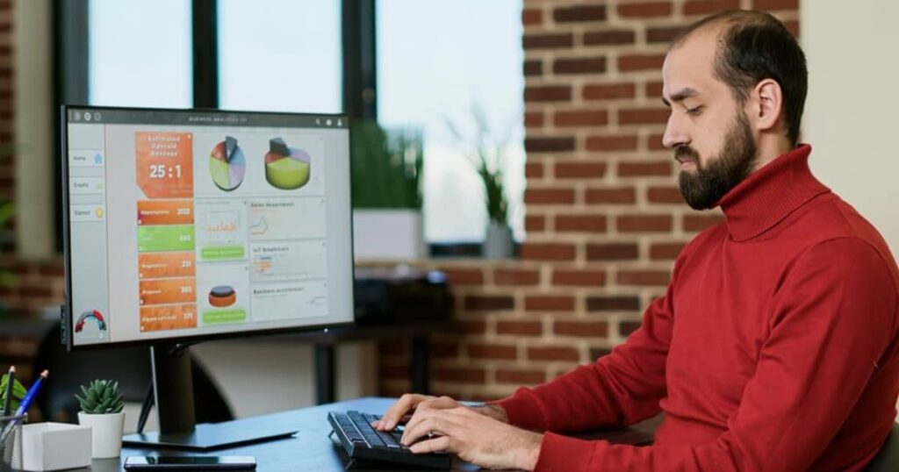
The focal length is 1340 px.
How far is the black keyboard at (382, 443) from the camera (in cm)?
181.4
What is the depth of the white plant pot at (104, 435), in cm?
192.2
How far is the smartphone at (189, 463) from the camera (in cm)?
183.7
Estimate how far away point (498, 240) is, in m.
4.102
